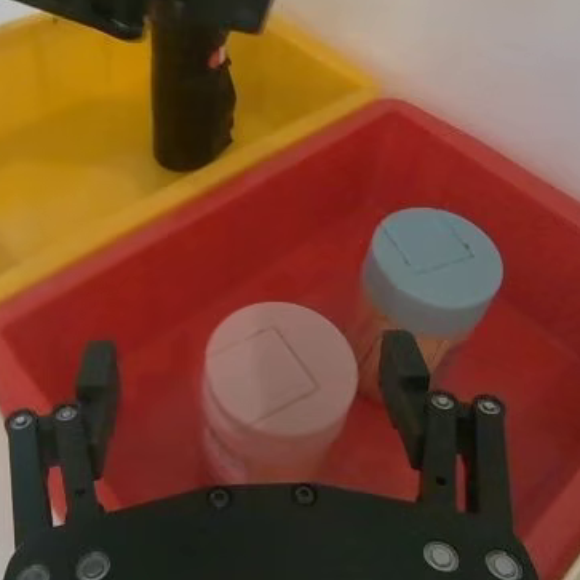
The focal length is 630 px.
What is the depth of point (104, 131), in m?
0.409
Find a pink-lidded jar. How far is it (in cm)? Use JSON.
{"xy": [282, 381], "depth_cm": 20.0}
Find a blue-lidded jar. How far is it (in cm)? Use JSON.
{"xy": [430, 269], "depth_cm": 23.6}
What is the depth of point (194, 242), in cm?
27.6
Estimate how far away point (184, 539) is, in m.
0.104
